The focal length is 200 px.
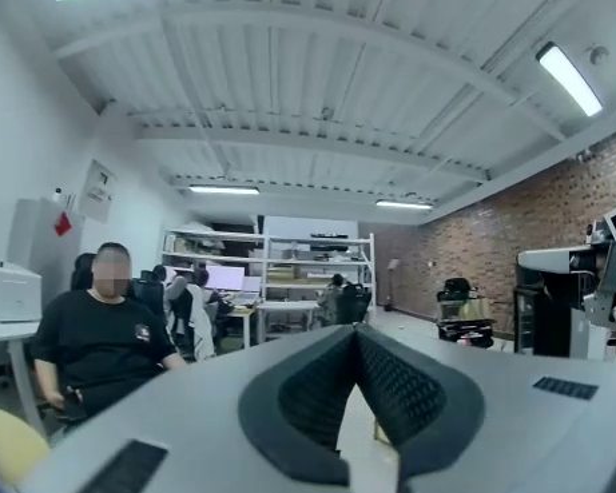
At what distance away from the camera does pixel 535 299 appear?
85.5 cm

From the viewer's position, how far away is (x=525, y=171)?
2.169 m

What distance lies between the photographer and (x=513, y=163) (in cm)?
245.0

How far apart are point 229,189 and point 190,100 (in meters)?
2.001

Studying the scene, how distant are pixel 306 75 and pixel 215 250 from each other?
17.950 feet

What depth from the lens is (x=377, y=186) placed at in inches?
191.90

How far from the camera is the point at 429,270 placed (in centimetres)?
568.6

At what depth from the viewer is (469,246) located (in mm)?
3951

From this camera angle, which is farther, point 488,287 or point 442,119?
point 488,287

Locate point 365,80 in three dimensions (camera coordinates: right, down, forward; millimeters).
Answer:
(595, -2014, 1894)

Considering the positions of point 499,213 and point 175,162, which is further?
point 175,162

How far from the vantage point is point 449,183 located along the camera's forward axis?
13.337ft

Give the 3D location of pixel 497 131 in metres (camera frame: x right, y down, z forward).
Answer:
(2.988, -1.861, 1.995)

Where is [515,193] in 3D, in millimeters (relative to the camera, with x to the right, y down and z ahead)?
(3992, -983, 2522)

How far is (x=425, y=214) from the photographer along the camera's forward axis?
573.5 cm

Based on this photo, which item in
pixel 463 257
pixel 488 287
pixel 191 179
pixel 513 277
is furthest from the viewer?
pixel 191 179

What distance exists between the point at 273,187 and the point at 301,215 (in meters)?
1.165

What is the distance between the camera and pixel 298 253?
209.27 inches

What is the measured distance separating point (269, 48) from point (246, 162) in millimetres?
2774

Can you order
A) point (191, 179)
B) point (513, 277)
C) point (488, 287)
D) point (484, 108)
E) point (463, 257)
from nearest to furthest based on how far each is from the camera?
point (484, 108) < point (513, 277) < point (488, 287) < point (463, 257) < point (191, 179)

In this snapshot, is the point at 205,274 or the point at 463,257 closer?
the point at 205,274

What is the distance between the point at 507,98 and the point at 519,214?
8.244 ft

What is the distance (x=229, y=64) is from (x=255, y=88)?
476 millimetres
